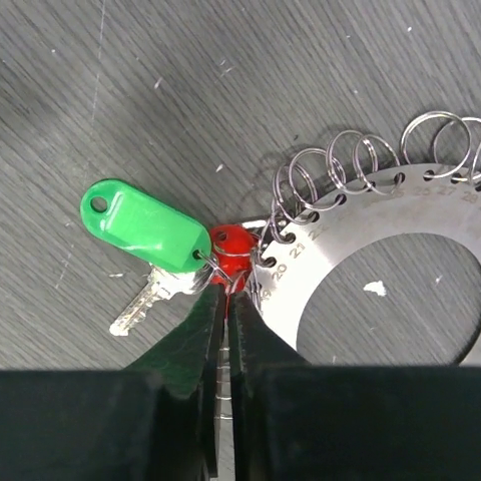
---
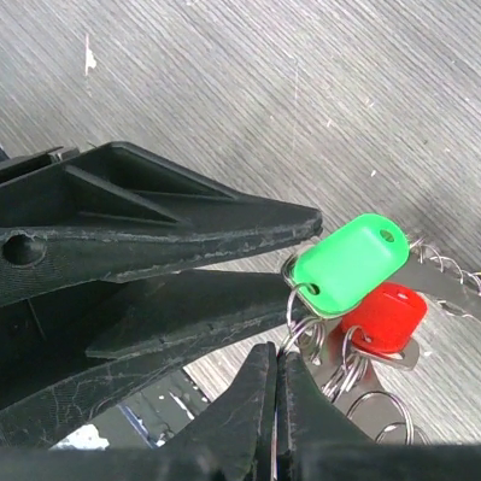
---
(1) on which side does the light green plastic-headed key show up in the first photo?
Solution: Left
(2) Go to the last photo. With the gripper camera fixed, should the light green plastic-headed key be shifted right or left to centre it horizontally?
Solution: Left
